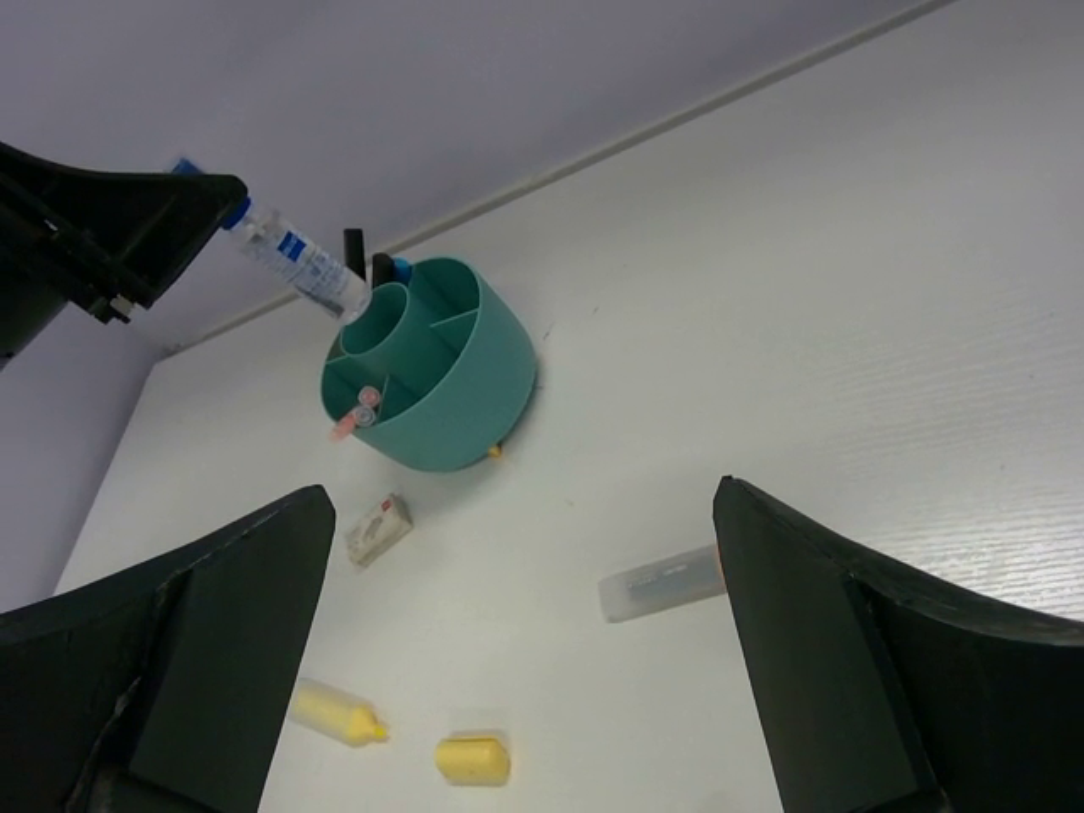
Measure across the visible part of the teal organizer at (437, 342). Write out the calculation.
Actual size ≈ 13.4 cm
Opposite edges: (371, 446), (496, 295)
Apparent size = sqrt((496 - 371)^2 + (446 - 295)^2) = 196 px
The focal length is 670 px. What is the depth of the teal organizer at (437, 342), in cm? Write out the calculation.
Distance = focal length * actual size / apparent size = 670 * 13.4 / 196 = 45.8 cm
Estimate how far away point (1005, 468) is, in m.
0.324
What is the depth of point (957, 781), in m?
0.065
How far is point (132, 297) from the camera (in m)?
0.321
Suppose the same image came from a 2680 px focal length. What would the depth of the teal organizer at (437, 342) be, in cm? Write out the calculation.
Distance = focal length * actual size / apparent size = 2680 * 13.4 / 196 = 183.2 cm
